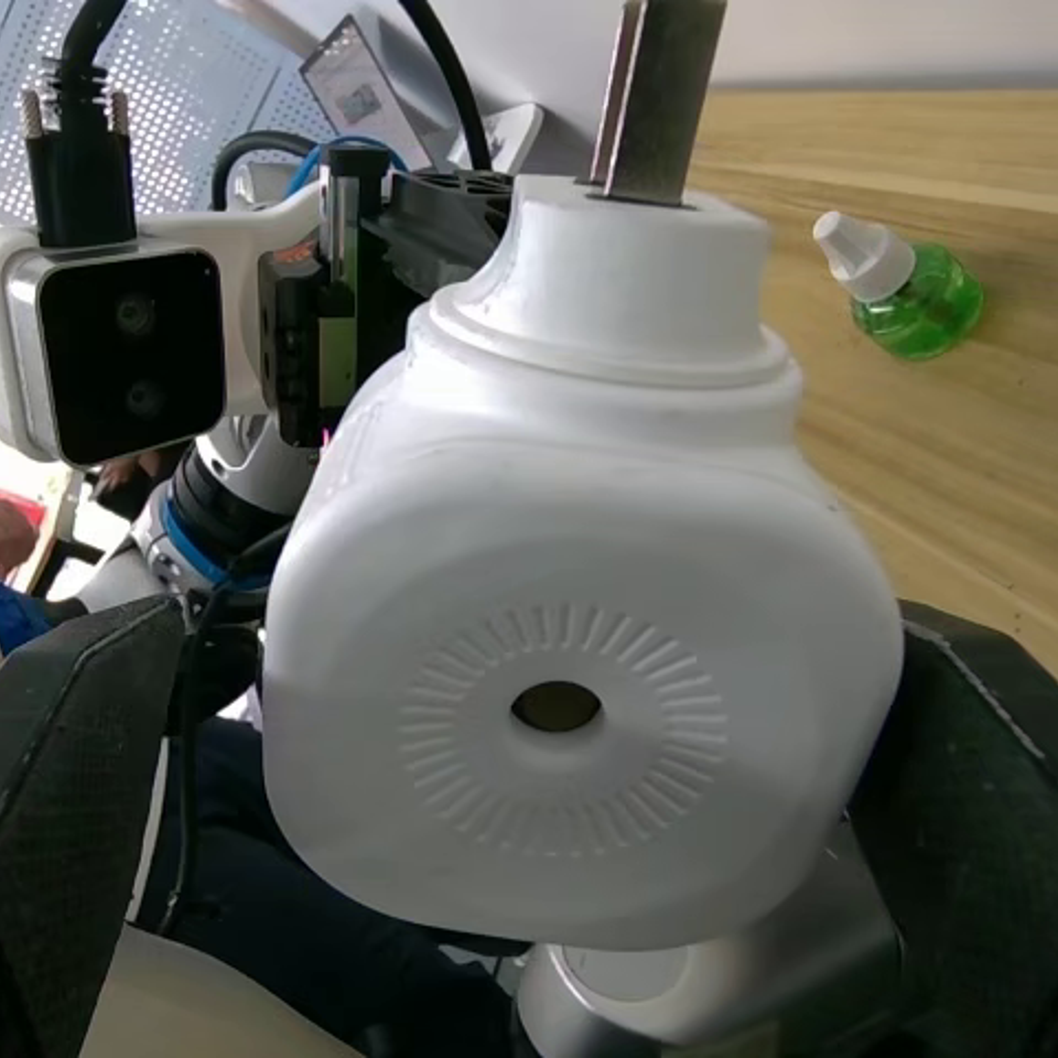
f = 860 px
Input: Along its longest axis, how long is the white cap at (887, 281)? Reply in plain English.
Output: The physical length of the white cap at (887, 281) comes to roughly 4.6 centimetres.
Input: Which is farther away in this picture, the heater at (567, 664) or the white cap at (887, 281)? Reply in plain English.
Output: Of the heater at (567, 664) and the white cap at (887, 281), the one sitting further away is the white cap.
